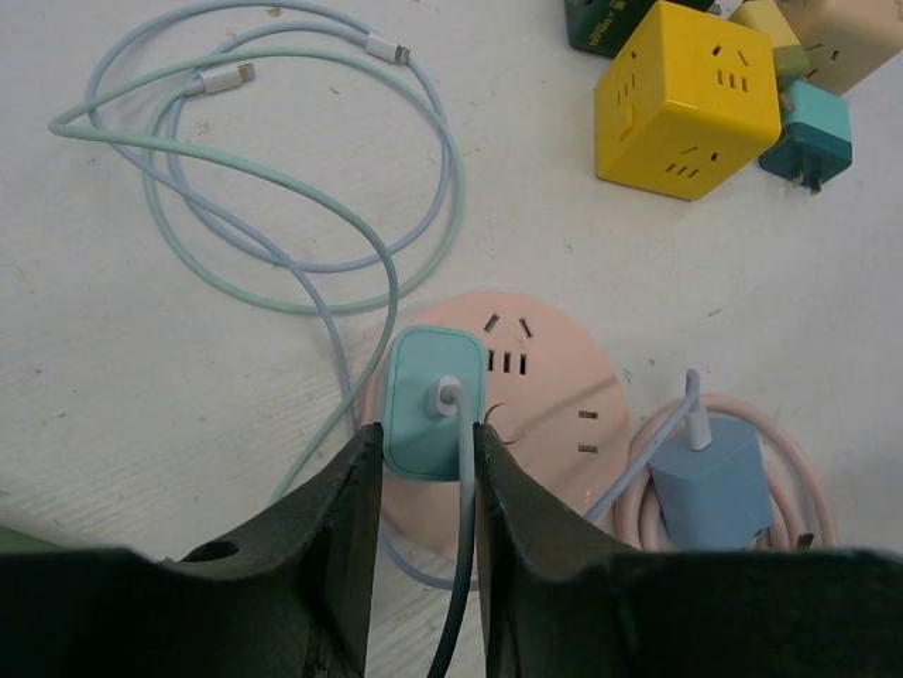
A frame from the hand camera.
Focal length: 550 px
**Question:** Would it be wrong to deny that the teal plug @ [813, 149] is to the left of the round pink socket, from the camera's perspective?
**Answer:** no

**Question:** If someone behind the camera can't find the teal plug, should I say check to the right or left of the round pink socket?
**Answer:** right

